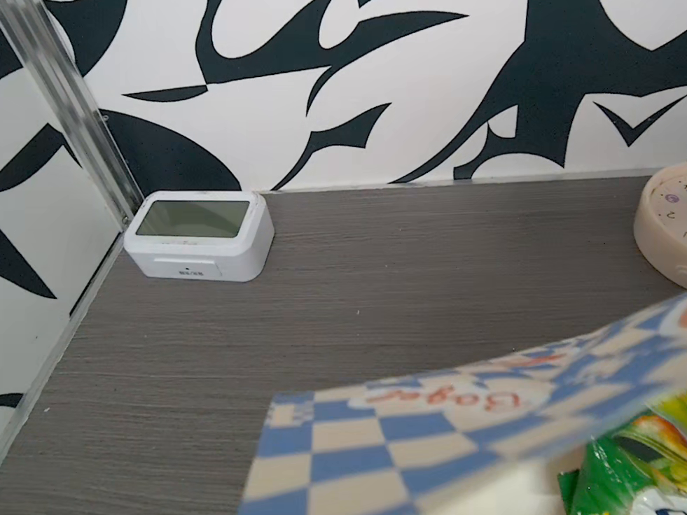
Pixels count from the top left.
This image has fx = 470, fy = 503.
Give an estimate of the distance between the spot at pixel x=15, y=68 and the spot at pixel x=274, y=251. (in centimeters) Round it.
About 32 cm.
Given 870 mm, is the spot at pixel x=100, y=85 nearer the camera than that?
Yes.
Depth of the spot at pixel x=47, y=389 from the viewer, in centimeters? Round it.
About 41 cm.
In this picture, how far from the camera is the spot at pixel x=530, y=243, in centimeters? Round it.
About 44 cm.
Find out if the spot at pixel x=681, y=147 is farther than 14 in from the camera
Yes.
